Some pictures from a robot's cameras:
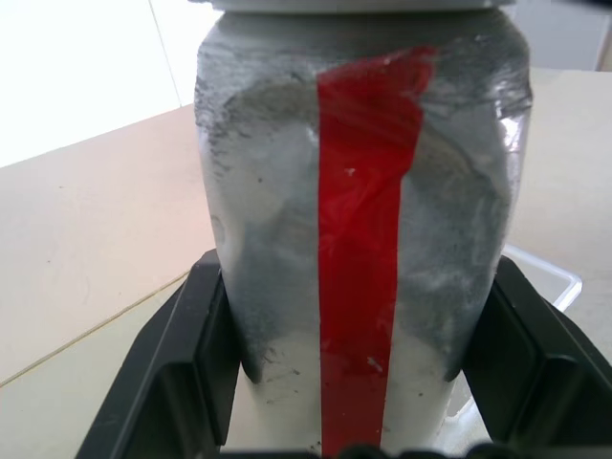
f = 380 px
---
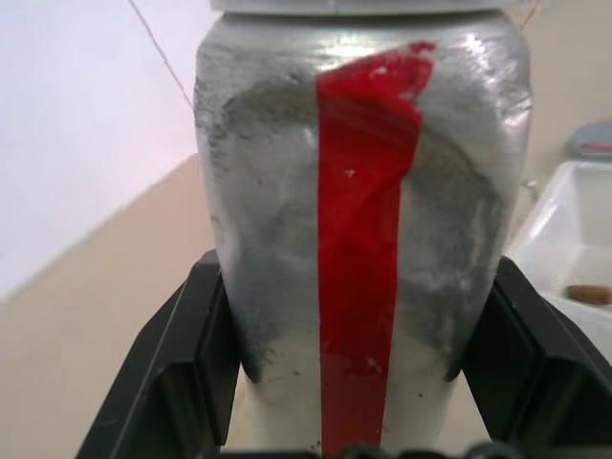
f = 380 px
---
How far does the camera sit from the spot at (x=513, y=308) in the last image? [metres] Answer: Around 0.065 meters.
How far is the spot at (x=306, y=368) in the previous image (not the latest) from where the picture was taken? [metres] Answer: Approximately 0.068 meters.
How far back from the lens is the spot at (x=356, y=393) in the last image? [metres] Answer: The depth is 0.072 meters.
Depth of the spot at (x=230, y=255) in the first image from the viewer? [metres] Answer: About 0.062 meters.
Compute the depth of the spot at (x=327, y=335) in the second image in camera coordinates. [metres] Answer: Around 0.065 meters.
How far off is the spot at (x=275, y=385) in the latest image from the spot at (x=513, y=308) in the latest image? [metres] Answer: That's roughly 0.047 meters.
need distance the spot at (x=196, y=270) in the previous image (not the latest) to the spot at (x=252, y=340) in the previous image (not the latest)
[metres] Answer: 0.018 meters
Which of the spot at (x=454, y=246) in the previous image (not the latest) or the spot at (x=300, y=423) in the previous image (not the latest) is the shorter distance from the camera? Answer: It's the spot at (x=454, y=246) in the previous image (not the latest).
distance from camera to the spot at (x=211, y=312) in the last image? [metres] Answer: About 0.066 meters from the camera.
